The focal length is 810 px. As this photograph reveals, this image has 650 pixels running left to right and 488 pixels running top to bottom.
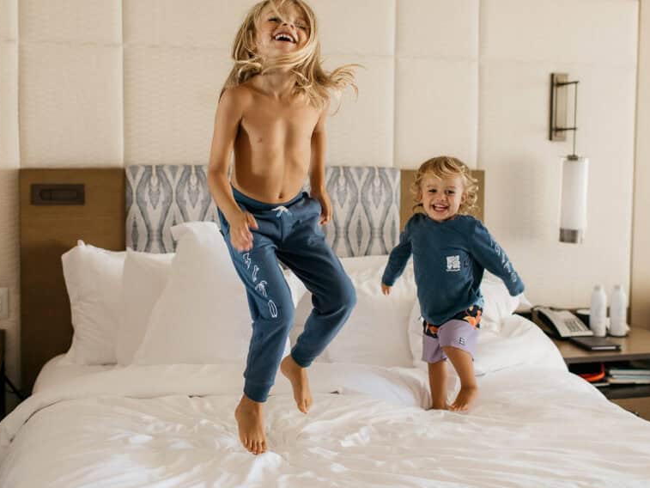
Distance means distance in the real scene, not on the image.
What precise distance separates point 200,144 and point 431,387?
55.8 inches

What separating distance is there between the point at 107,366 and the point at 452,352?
4.16 ft

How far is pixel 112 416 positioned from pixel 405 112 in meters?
1.92

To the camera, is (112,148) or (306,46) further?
(112,148)

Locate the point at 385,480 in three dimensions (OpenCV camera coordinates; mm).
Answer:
(135, 522, 1807)

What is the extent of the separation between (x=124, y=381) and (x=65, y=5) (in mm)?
1555

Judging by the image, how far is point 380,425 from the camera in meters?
2.23

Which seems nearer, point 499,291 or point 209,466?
point 209,466

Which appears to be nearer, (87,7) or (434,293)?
(434,293)

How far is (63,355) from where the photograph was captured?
10.5ft

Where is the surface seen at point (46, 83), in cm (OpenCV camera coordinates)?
(-109, -63, 318)

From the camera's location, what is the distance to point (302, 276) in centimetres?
206

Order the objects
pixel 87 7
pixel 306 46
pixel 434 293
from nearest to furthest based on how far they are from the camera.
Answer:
pixel 306 46, pixel 434 293, pixel 87 7

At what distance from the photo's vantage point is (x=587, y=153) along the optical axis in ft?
12.4

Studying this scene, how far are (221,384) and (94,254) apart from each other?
2.89 feet

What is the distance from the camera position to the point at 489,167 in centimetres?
367

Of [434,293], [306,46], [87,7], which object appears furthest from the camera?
[87,7]

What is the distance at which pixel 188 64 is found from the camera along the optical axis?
3.30 meters

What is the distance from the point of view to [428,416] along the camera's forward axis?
2.38 metres

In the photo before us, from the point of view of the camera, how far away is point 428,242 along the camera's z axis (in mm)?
2616

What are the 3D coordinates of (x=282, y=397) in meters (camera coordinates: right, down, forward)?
(-0.13, 0.46, 2.45)

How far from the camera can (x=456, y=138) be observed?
362 cm

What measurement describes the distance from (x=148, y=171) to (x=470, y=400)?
1.56m
